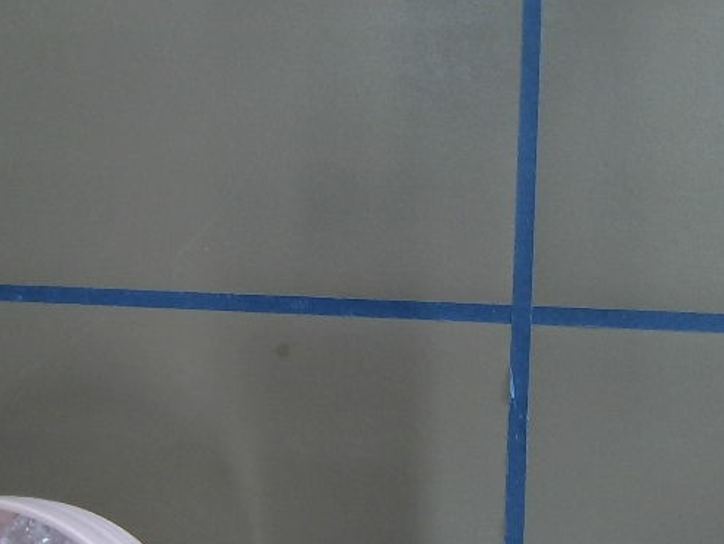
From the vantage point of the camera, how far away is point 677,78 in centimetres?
36.8

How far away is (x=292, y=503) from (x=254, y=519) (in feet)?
0.08

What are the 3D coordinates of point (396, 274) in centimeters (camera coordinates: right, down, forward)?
(1.9, 0.2, 37.5)

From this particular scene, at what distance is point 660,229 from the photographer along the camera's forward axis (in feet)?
1.18

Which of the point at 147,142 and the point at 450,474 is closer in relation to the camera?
the point at 450,474

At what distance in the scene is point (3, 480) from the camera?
39.1cm

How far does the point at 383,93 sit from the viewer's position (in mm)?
388

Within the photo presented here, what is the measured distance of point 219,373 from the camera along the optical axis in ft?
1.25

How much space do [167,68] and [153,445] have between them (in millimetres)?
221

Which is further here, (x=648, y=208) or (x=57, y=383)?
(x=57, y=383)

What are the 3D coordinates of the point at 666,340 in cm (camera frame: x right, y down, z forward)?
(15.9, 3.6, 35.3)

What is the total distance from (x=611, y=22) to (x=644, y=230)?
4.62 inches

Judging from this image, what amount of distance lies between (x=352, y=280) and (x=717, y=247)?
0.19 metres

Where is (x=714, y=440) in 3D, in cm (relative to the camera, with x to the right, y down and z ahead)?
(18.1, 8.7, 34.5)

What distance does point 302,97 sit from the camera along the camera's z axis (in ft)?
1.29

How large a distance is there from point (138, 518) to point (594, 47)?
1.196 feet

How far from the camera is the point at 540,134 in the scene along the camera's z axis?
37.4 cm

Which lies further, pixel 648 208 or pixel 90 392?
pixel 90 392

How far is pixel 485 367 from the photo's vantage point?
0.36m

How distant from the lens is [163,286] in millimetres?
392

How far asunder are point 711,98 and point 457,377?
20.2cm
